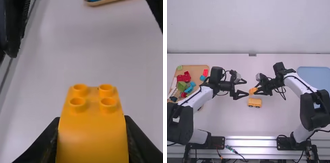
- the block at pixel <92, 131> from gripper fingertips: 22 mm
